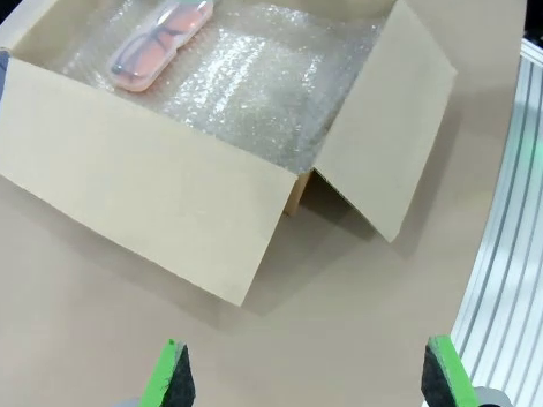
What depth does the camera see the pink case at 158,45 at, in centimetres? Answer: 46.4
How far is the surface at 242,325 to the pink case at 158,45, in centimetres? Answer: 33.3
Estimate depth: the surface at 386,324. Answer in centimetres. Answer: 39.2
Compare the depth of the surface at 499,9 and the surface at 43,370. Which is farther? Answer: surface at 499,9
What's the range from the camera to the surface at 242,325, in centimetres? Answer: 38.6
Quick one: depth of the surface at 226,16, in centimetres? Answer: 50.5
